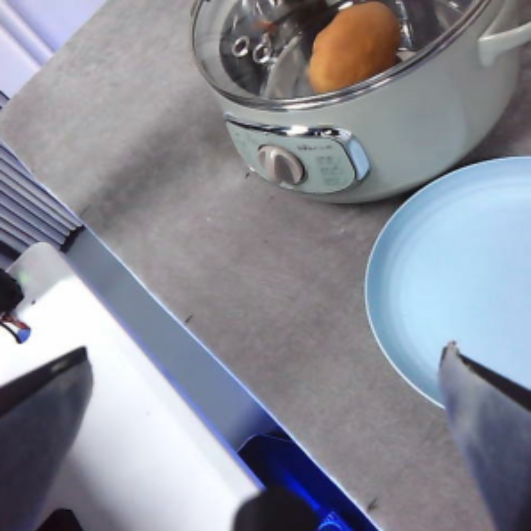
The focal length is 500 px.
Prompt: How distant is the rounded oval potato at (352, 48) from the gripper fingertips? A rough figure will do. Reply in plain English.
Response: 32 cm away.

